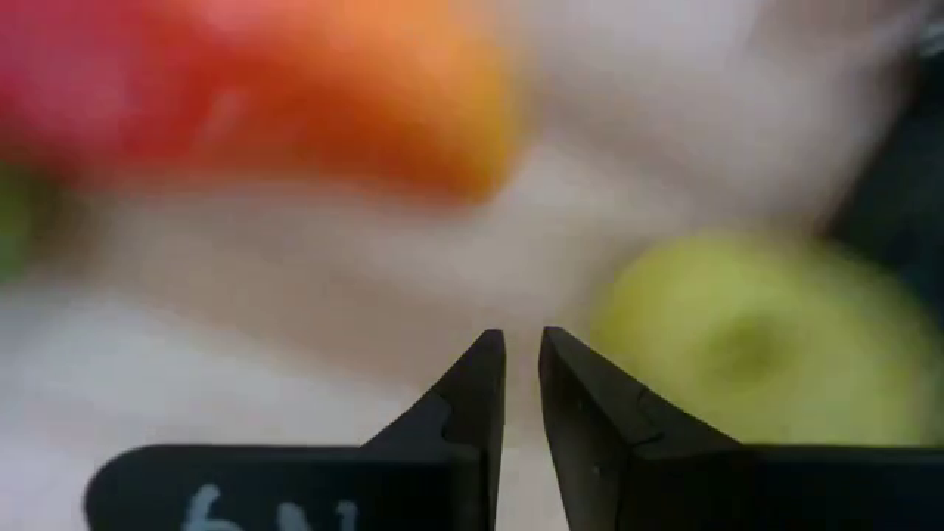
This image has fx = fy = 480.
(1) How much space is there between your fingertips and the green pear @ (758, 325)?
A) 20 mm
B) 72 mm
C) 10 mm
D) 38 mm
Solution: B
